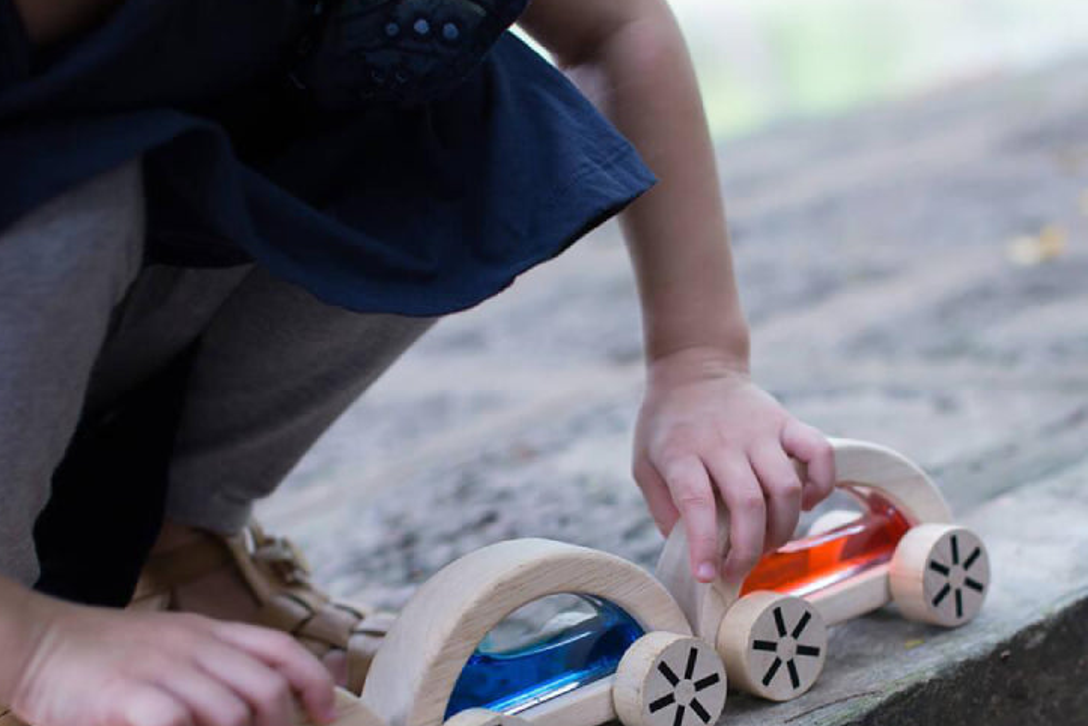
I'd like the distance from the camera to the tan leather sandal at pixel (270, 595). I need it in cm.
92.5
